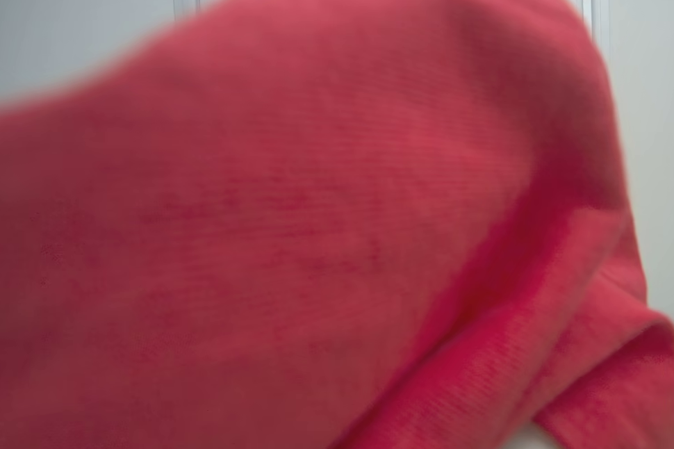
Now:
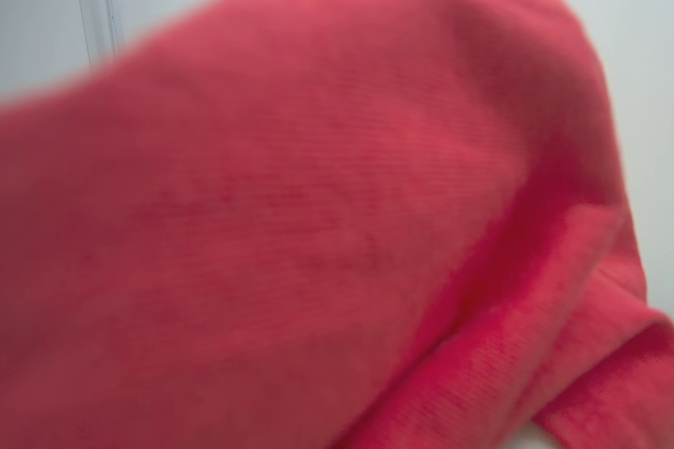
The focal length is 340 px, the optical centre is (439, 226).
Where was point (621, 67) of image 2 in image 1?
out of view
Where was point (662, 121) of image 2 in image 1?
out of view
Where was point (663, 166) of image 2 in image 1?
out of view
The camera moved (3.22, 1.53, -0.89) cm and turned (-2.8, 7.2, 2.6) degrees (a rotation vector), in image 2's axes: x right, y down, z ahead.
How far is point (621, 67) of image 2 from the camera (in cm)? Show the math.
Match in image 1: out of view, so can't triangulate
Depth ≈ 76.6 cm
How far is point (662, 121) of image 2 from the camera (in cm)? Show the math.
Match in image 1: out of view, so can't triangulate
Depth ≈ 77.4 cm
